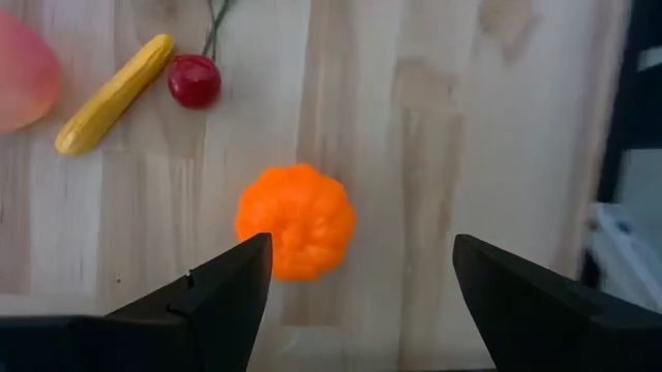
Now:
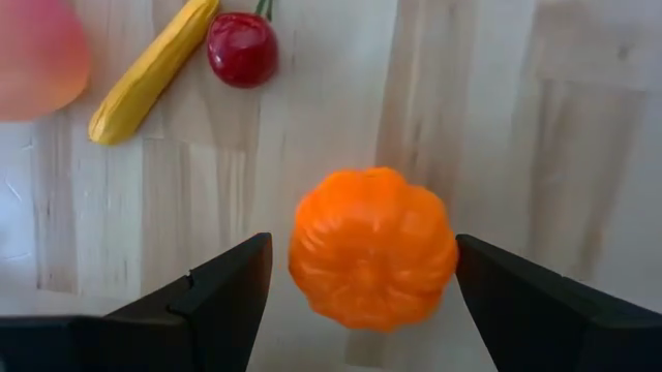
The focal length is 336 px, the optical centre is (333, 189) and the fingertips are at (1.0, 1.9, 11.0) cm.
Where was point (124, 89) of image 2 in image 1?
[94, 108]
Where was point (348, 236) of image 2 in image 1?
[281, 210]
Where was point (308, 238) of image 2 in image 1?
[253, 214]
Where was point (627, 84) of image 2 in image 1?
[454, 111]
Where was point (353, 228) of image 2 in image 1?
[284, 205]
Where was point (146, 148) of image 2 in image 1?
[106, 158]
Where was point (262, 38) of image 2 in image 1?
[211, 74]
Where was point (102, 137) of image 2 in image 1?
[70, 149]
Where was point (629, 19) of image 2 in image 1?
[450, 70]
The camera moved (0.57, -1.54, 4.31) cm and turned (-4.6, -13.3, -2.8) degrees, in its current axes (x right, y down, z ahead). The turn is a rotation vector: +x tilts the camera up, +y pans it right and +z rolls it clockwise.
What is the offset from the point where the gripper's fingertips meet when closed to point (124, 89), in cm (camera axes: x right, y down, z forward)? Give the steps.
Same point in image 1: (94, 108)
Lens distortion: small
Corrected for the turn = (94, 108) rotated by (4.6, 13.3, 2.8) degrees = (197, 82)
Parallax in x = 197 − 124 = 73 px
Pixels from centre = 197 − 333 = -136 px
Depth = (focal length × move right − pixels from centre × move ahead) ÷ parallax = (336 × 0.57 − (-136) × 4.31) ÷ 73 = (191.52 − (-586.16)) ÷ 73 = 777.68 ÷ 73 = 10.7 cm
Right of the camera = (x − centre x) × depth ÷ focal length = (124 − 333) × 10.7 ÷ 336 = -6.7 cm
Down from the camera = (y − centre y) × depth ÷ focal length = (89 − 189) × 10.7 ÷ 336 = -3.2 cm
Offset = (right, down, depth) − fingertips = (-6.7, -3.2, 10.7) − (1.0, 1.9, 11.0) = (-7.7, -5.1, -0.3) cm
Between the fingers? no
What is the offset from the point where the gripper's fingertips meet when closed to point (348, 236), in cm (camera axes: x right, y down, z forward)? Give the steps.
Same point in image 1: (281, 210)
Lens distortion: small
Corrected for the turn = (281, 210) rotated by (4.6, 13.3, 2.8) degrees = (359, 182)
Parallax in y = 182 − 236 = -54 px
Pixels from centre = 182 − 189 = -7 px
Depth = (focal length × move down − pixels from centre × move ahead) ÷ parallax = (336 × (-1.54) − (-7) × 4.31) ÷ (-54) = (-517.44 − (-30.17)) ÷ (-54) = -487.27 ÷ (-54) = 9.0 cm
Right of the camera = (x − centre x) × depth ÷ focal length = (348 − 333) × 9.0 ÷ 336 = 0.4 cm
Down from the camera = (y − centre y) × depth ÷ focal length = (236 − 189) × 9.0 ÷ 336 = 1.3 cm
Offset = (right, down, depth) − fingertips = (0.4, 1.3, 9.0) − (1.0, 1.9, 11.0) = (-0.6, -0.6, -2.0) cm
Between the fingers? maybe
